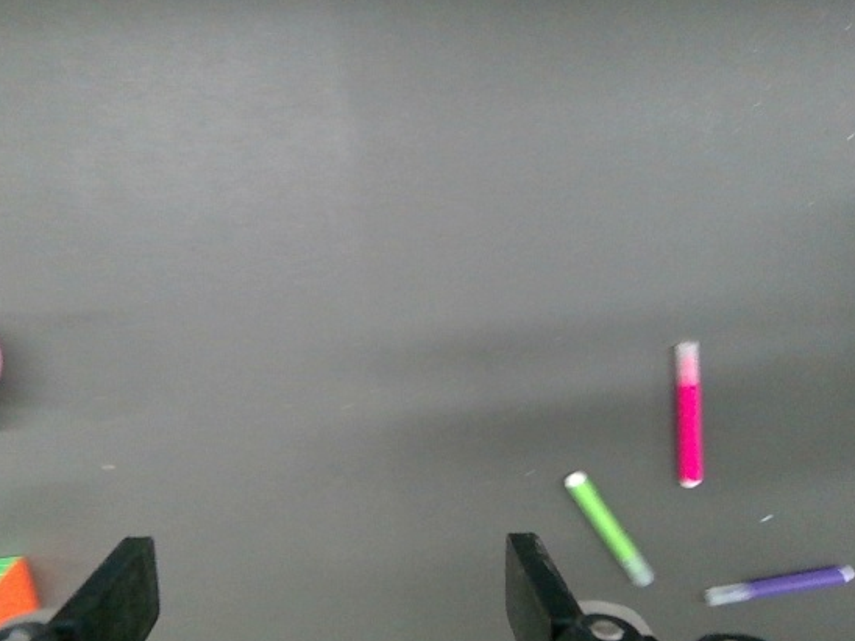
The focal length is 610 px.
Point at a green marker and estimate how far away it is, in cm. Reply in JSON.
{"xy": [579, 487], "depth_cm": 52.5}
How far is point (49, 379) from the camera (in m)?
0.503
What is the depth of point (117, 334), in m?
0.497
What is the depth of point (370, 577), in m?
0.550
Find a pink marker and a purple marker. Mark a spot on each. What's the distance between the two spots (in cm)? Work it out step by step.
Pink marker: at (687, 351), depth ≈ 51.1 cm
Purple marker: at (832, 574), depth ≈ 56.1 cm
Gap across the image ≈ 26.5 cm
Depth gap = 56.1 - 51.1 = 5.0 cm
Total distance = √(gap across the image² + depth gap²) = √(26.5² + 5.0²) = 27.0 cm
